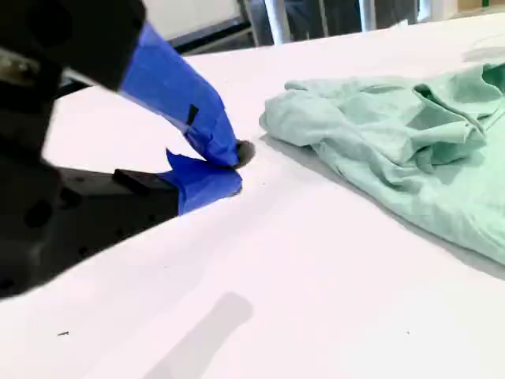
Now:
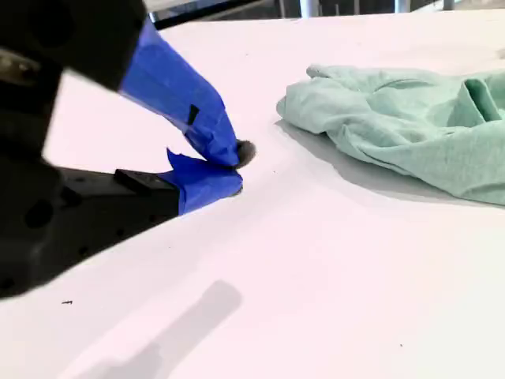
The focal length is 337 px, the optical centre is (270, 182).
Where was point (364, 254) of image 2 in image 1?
[359, 249]
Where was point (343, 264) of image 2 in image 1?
[341, 261]
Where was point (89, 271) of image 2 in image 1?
[84, 298]
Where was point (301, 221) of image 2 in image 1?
[295, 225]
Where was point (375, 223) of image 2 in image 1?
[367, 218]
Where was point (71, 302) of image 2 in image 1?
[67, 332]
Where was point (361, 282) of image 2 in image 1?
[360, 275]
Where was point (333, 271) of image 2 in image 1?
[331, 268]
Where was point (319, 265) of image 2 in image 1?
[317, 265]
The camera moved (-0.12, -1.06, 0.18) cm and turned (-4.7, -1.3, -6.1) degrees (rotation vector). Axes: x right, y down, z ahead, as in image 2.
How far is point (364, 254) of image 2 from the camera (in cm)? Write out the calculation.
Same point in image 1: (359, 249)
Lens distortion: too large to triangulate
Estimated depth ≈ 15.0 cm
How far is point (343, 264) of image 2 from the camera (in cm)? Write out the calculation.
Same point in image 1: (341, 261)
Lens distortion: too large to triangulate
Estimated depth ≈ 14.7 cm
